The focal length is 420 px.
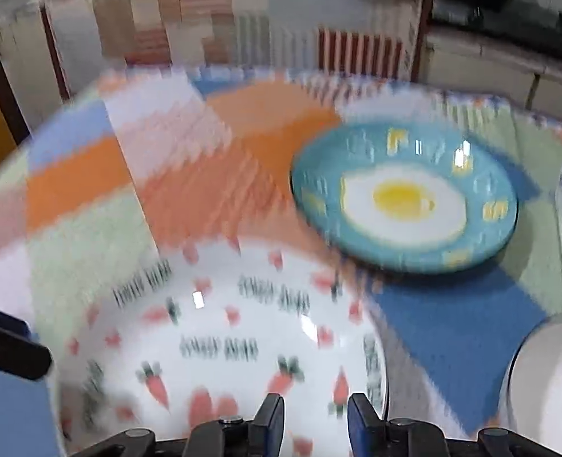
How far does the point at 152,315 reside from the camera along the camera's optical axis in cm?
27.5

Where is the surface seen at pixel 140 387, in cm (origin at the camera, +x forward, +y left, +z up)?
(24.1, 8.8, -9.5)

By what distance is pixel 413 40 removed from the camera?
3.638ft

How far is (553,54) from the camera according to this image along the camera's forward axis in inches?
39.79

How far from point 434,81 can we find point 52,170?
3.533ft

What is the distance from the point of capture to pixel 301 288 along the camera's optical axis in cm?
27.2

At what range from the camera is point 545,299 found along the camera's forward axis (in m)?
0.292

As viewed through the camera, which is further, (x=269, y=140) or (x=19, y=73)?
(x=19, y=73)

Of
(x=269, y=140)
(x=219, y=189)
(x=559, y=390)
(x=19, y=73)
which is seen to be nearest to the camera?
(x=559, y=390)

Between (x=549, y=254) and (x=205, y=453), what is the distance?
35.3 cm

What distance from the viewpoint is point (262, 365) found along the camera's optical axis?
9.81 inches

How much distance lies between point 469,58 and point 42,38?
153.1 centimetres

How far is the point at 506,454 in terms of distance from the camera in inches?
2.72

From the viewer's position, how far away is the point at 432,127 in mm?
411

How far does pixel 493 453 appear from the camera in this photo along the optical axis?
0.232 feet

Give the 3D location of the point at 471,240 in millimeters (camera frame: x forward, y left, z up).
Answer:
(324, -153, -5)

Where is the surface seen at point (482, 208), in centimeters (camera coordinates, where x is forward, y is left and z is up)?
(35.1, -17.6, 2.3)

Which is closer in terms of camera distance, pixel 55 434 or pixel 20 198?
pixel 55 434

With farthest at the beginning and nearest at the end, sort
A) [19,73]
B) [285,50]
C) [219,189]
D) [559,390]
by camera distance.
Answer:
1. [19,73]
2. [285,50]
3. [219,189]
4. [559,390]

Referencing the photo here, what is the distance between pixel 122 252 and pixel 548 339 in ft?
1.085

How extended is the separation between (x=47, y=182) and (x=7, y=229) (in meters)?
0.076

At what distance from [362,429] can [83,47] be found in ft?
5.566

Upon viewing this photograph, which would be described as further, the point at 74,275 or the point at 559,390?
the point at 74,275
